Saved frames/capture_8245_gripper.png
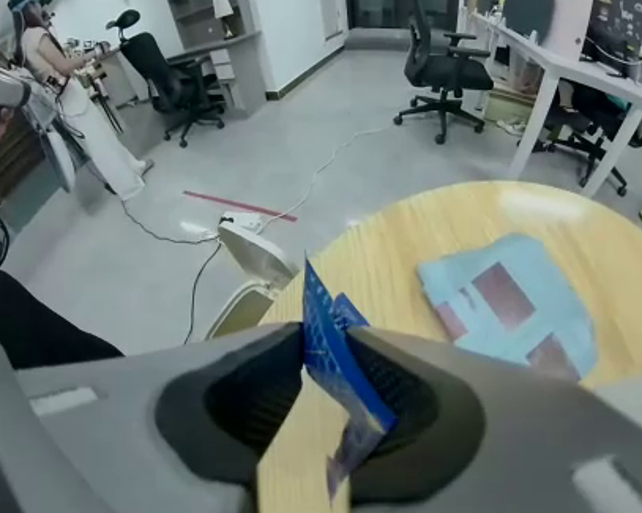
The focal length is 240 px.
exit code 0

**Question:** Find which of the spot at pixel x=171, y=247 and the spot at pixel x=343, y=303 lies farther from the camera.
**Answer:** spot at pixel x=171, y=247

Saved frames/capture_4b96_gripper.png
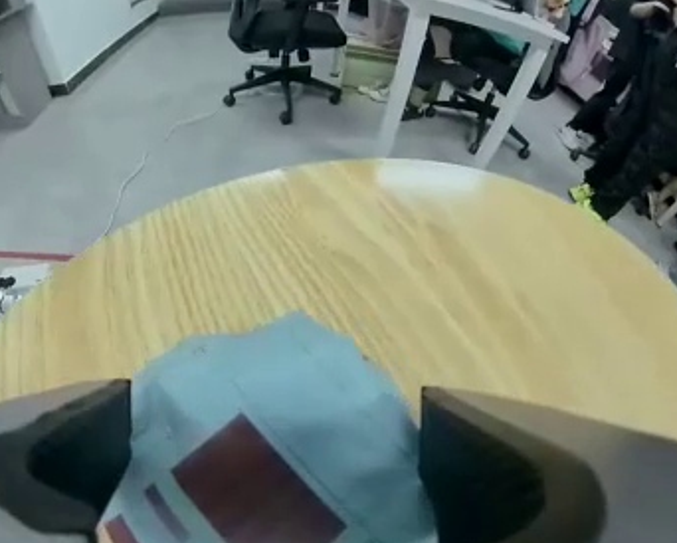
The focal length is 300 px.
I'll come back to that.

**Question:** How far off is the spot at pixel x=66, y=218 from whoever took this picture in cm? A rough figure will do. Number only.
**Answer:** 85

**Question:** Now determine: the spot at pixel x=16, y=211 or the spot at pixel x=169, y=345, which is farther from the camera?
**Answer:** spot at pixel x=16, y=211

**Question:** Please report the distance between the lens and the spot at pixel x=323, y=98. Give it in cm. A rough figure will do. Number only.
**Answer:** 159

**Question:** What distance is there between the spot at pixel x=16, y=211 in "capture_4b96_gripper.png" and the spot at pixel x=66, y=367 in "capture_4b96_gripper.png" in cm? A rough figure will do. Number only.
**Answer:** 146

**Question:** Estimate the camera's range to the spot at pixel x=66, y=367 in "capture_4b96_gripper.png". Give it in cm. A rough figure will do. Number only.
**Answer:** 10

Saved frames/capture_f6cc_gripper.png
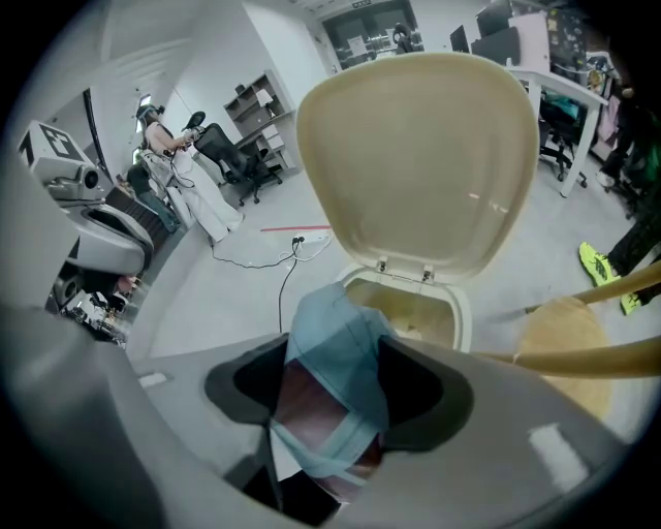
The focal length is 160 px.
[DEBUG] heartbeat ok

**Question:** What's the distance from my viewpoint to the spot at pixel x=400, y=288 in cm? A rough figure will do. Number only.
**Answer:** 22

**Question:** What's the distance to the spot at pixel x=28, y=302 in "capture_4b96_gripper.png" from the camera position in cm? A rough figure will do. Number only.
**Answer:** 10

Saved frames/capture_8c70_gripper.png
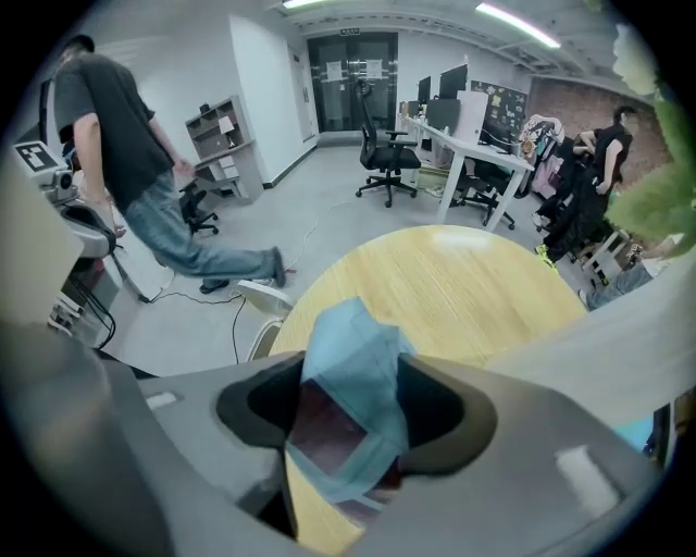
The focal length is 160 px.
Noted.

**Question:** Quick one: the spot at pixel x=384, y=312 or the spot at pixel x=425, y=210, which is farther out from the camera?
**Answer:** spot at pixel x=425, y=210

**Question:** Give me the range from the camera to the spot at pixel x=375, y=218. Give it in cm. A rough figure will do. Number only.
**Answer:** 145

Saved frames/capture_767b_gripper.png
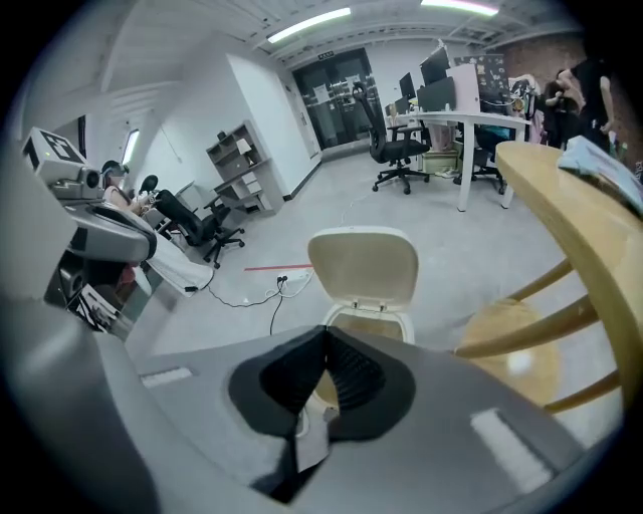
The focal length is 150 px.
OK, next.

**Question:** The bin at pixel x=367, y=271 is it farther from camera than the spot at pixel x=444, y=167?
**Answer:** no

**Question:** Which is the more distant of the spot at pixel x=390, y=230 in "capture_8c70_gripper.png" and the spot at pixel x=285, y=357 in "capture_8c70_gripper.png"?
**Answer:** spot at pixel x=390, y=230 in "capture_8c70_gripper.png"

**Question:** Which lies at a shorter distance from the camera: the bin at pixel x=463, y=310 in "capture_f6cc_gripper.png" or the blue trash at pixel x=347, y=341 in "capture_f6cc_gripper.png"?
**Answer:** blue trash

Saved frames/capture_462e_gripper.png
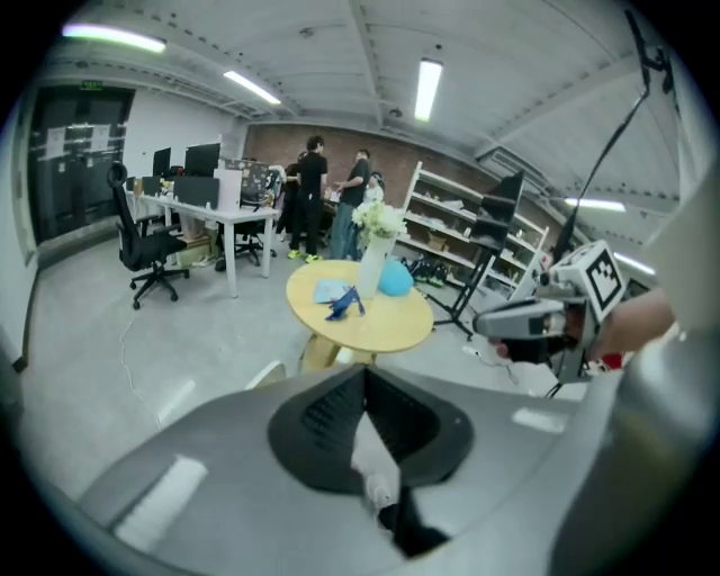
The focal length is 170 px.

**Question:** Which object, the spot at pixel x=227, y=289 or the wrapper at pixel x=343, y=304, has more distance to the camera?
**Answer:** spot at pixel x=227, y=289

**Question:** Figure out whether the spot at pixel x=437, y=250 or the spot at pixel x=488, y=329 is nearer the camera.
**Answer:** spot at pixel x=488, y=329

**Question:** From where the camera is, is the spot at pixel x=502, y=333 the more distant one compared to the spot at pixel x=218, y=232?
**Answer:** no

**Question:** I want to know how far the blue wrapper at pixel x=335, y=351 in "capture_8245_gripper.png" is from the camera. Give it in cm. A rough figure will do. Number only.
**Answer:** 10

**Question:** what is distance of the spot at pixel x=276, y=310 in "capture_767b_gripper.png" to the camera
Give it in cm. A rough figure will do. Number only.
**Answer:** 89

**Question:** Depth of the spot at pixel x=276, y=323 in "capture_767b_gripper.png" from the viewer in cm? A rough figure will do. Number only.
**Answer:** 82

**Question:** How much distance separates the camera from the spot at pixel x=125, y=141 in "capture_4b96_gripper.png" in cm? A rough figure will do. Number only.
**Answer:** 113

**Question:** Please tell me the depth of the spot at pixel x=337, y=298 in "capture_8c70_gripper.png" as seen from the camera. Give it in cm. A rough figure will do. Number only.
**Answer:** 22

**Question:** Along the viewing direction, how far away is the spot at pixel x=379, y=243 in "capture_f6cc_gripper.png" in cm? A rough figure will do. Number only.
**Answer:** 20

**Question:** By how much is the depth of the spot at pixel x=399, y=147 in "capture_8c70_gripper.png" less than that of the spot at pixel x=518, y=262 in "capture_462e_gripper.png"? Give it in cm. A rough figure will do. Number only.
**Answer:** 150

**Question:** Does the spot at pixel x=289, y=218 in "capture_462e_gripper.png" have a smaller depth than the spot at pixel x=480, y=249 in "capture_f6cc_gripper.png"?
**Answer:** no

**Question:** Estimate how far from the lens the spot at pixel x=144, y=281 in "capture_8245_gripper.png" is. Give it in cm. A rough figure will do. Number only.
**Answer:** 110

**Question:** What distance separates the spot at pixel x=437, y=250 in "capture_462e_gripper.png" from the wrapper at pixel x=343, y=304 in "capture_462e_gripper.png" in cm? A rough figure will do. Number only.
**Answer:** 307

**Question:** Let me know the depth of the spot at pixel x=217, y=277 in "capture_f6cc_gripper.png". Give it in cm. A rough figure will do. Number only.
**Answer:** 110

